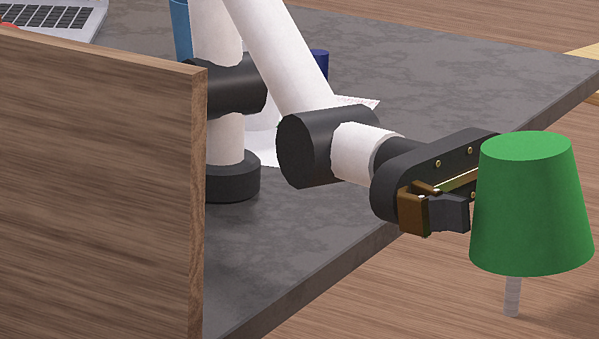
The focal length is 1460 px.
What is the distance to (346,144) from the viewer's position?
1.133m

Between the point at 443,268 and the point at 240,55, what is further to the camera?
the point at 443,268

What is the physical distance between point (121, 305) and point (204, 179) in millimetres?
126

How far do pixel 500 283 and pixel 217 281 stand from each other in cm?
157.4

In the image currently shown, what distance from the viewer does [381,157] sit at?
1.106 metres

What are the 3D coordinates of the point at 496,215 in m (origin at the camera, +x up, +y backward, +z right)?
(-0.032, -1.001, 0.135)

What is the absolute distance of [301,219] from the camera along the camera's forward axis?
54.02 inches

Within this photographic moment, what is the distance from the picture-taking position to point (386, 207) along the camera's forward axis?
41.17 inches

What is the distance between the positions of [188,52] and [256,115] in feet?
0.764

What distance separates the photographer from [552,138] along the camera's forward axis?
1.021m

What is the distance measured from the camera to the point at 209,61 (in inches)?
53.90

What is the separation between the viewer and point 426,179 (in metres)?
1.058

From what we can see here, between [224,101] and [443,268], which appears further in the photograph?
[443,268]

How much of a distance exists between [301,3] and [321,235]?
11.206 ft

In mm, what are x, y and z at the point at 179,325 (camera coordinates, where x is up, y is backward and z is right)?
(-115, -1072, -88)

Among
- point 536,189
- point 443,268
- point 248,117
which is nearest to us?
point 536,189

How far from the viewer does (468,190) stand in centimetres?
109.1
